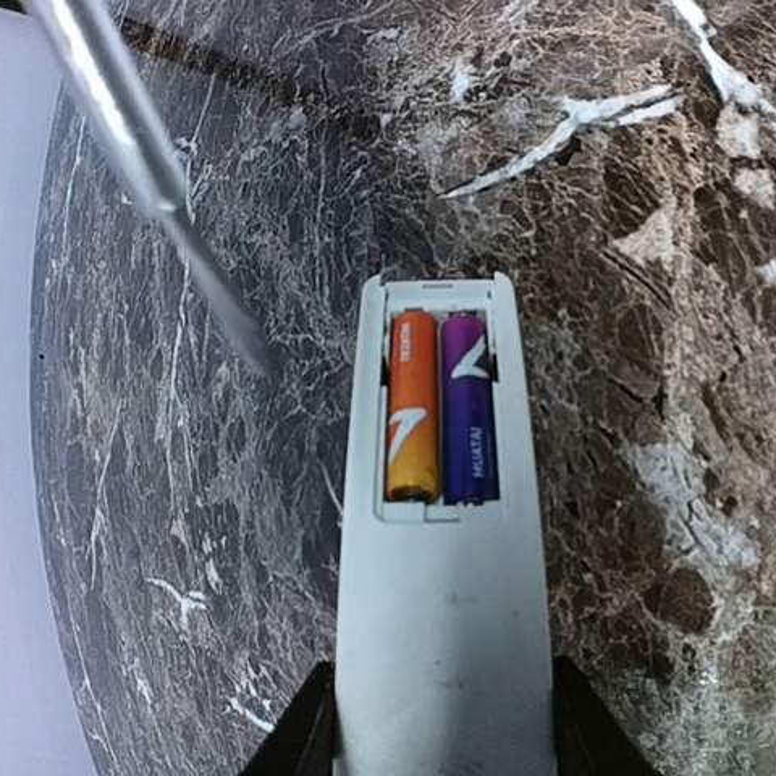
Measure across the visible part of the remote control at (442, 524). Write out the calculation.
Actual span ≈ 3.5 cm
Opposite edges: (341, 524), (540, 524)
Span in pixels = 540 - 341 = 199 px
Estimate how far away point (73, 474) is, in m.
0.364
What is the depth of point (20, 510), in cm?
46.4
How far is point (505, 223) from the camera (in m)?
0.144
